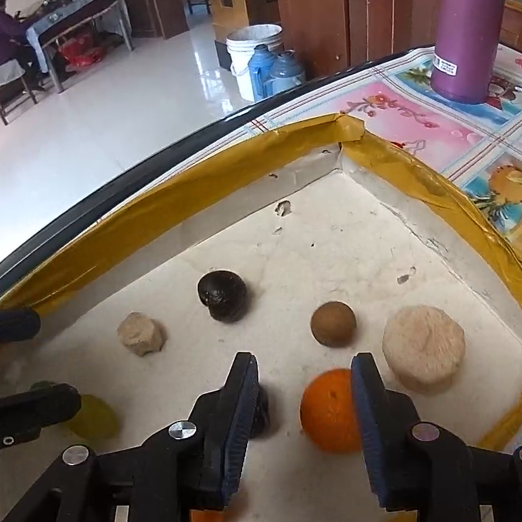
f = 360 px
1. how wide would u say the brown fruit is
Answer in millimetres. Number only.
22
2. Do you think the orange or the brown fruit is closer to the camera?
orange
